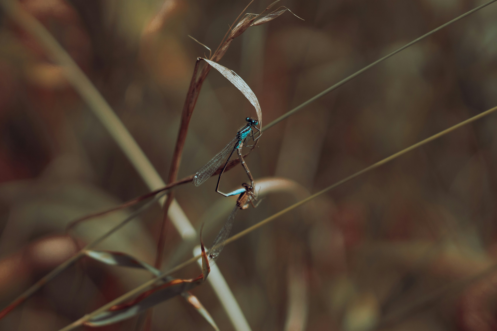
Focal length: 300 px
In real life, the mating damselfly pair seen at (242,192) is about 4.2 cm long.
Side to side, the width of the mating damselfly pair seen at (242,192) is about 1.7 cm.
The curved grass blade seen at (144,302) is approximately 0.5 cm in width.
The estimated depth of the curved grass blade seen at (144,302) from the camera is 9.1 cm.
